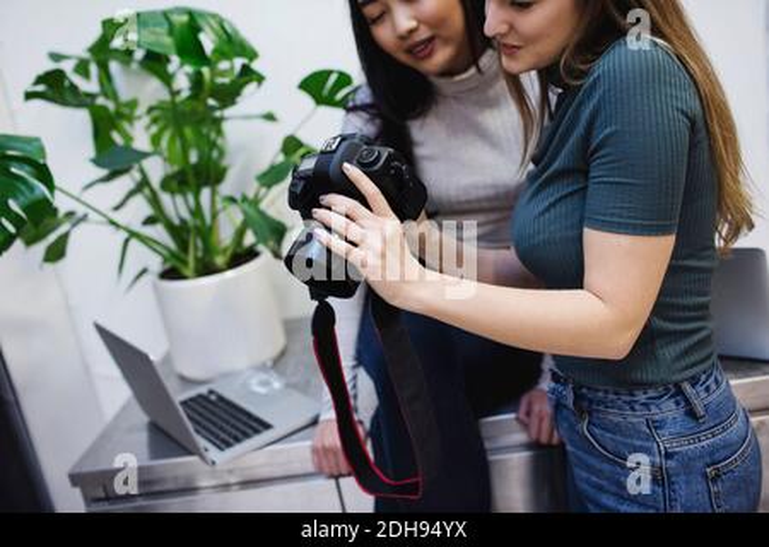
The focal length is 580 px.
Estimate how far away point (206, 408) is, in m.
0.920
